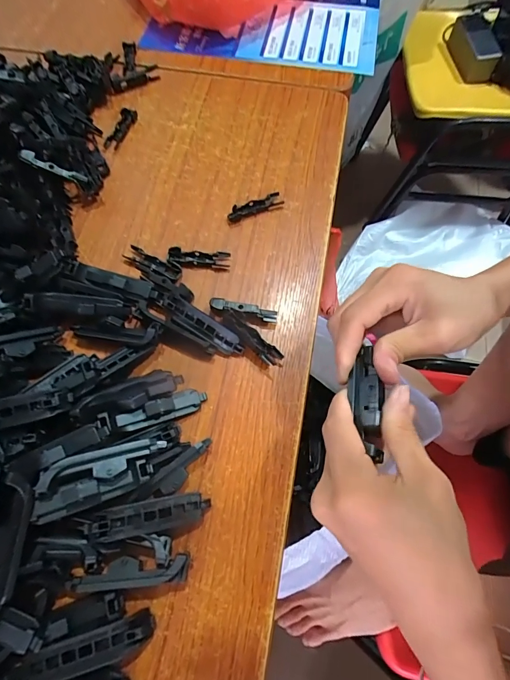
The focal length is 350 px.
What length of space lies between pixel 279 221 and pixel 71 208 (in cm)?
20.1

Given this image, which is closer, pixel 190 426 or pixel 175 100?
pixel 190 426

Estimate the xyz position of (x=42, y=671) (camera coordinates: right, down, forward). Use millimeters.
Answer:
(-121, 189, 202)

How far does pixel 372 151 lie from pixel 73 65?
1049 millimetres

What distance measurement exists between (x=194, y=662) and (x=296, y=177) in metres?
0.389

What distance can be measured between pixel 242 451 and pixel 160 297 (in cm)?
14.4

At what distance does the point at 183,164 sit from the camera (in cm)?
36.0

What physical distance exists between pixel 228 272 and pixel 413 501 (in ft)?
0.734

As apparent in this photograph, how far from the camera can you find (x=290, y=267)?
31.6 cm

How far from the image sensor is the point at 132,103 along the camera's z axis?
396 millimetres

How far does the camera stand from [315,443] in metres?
0.536

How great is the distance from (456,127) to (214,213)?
608mm

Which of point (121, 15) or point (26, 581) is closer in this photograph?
point (26, 581)

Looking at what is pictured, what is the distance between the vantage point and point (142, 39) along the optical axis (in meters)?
0.434

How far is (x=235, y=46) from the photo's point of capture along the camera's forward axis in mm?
434

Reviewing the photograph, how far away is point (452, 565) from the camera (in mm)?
156

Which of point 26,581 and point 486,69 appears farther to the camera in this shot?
point 486,69

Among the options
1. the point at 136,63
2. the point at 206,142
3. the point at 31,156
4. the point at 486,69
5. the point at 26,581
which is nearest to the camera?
the point at 26,581

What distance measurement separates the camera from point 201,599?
0.741 feet

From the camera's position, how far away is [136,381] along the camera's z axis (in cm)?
25.1

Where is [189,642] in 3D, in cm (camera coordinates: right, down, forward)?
(-4.0, 18.6, 21.7)

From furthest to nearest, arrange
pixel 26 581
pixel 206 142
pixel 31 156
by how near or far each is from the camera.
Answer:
pixel 206 142
pixel 31 156
pixel 26 581

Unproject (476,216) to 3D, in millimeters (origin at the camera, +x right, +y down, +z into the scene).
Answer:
(562, -312, 895)
